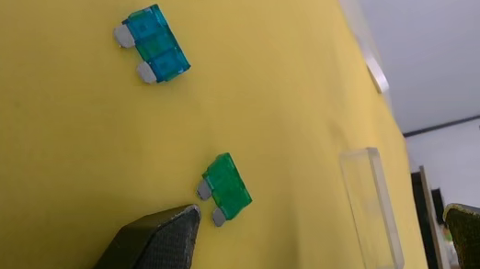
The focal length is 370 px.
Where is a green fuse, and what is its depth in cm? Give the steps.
Pixel: (225, 187)
Edges: (208, 165), (237, 215)
Apparent size = sqrt((237 - 208)^2 + (215 - 165)^2) = 58 px
Real size ≈ 1.8 cm
Distance = focal length * real size / apparent size = 370 * 1.8 / 58 = 11.5 cm
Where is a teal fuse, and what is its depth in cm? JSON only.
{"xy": [153, 43], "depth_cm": 9.7}
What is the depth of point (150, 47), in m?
0.096
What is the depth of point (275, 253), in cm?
13.6
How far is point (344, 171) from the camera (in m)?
0.252
